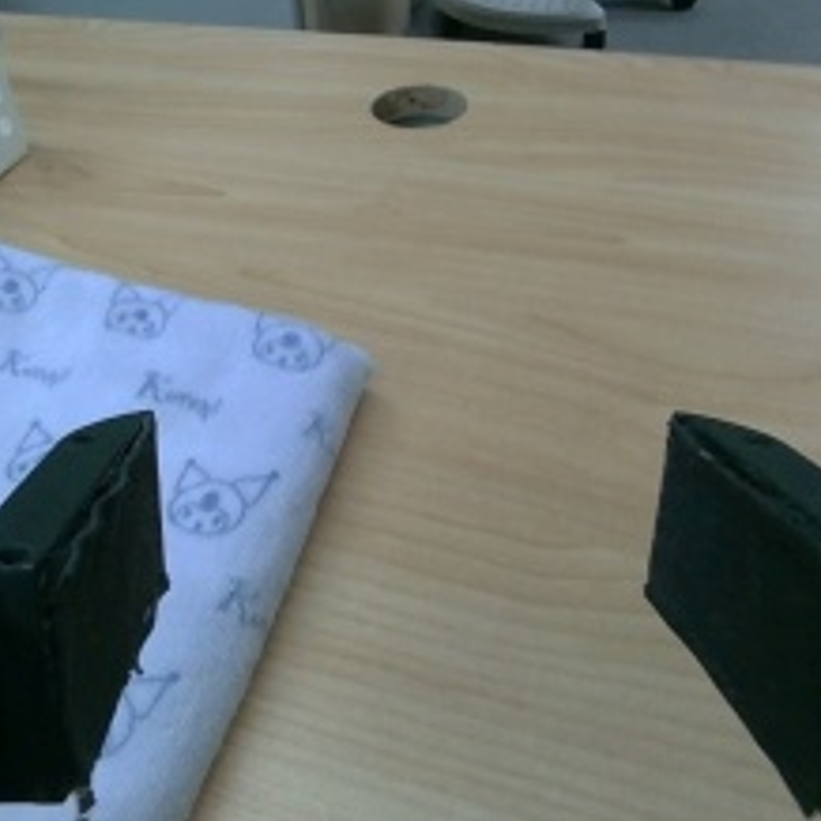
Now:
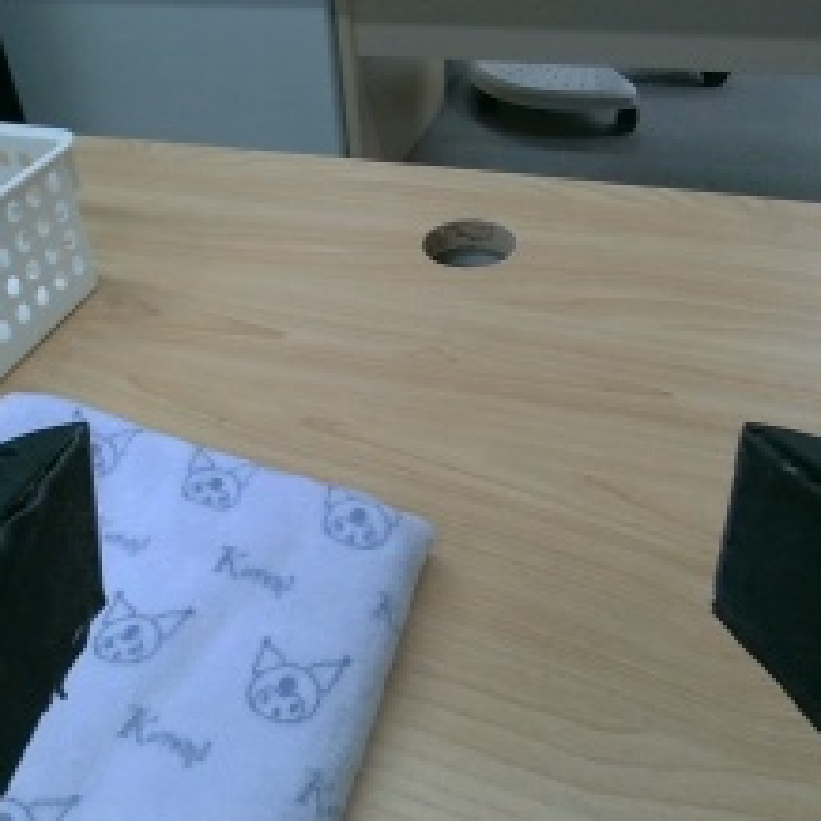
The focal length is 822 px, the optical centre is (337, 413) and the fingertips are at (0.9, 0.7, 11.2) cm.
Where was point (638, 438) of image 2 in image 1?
[589, 280]
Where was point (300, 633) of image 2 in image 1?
[225, 451]
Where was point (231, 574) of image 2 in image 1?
[155, 398]
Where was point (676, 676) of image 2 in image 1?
[621, 495]
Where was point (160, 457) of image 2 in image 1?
[82, 291]
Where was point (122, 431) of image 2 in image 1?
[41, 267]
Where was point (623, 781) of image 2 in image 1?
[563, 593]
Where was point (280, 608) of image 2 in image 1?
[206, 429]
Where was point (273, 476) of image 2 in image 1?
[200, 305]
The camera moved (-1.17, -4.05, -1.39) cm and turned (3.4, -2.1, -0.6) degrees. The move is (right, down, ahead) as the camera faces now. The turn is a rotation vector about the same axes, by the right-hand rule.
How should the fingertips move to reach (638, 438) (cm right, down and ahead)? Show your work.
Match in image 1: (589, 280)
Lens distortion: small
Without the rotation = (589, 280) rotated by (-3.4, 2.1, 0.6) degrees = (621, 331)
Disparity in y = 331 - 438 = -107 px
Pixels from centre = 331 - 413 = -82 px
Depth = (focal length * move down - pixels from centre * move ahead) / disparity = (822 * (-4.05) - (-82) * (-1.39)) / (-107) = (-3329.1 - 113.98) / (-107) = -3443.08 / (-107) = 32.2 cm
Right of the camera = (x - centre x) * depth / focal length = (638 - 337) * 32.2 / 822 = 11.8 cm
Down from the camera = (y - centre y) * depth / focal length = (438 - 413) * 32.2 / 822 = 1.0 cm
From the fingertips = (right, down, depth) - fingertips = (11.8, 1.0, 32.2) - (0.9, 0.7, 11.2) = (10.9, 0.3, 21.0) cm
Would closing now pinch that exact spot? no
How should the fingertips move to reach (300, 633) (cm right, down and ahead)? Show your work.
Match in image 1: (225, 451)
Lens distortion: small
Without the rotation = (225, 451) rotated by (-3.4, 2.1, 0.6) degrees = (254, 499)
Disparity in y = 499 - 633 = -134 px
Pixels from centre = 499 - 413 = 86 px
Depth = (focal length * move down - pixels from centre * move ahead) / disparity = (822 * (-4.05) - 86 * (-1.39)) / (-134) = (-3329.1 - (-119.54)) / (-134) = -3209.56 / (-134) = 24.0 cm
Right of the camera = (x - centre x) * depth / focal length = (300 - 337) * 24.0 / 822 = -1.1 cm
Down from the camera = (y - centre y) * depth / focal length = (633 - 413) * 24.0 / 822 = 6.4 cm
From the fingertips = (right, down, depth) - fingertips = (-1.1, 6.4, 24.0) - (0.9, 0.7, 11.2) = (-2.0, 5.7, 12.8) cm
Would closing now pinch that exact spot? no
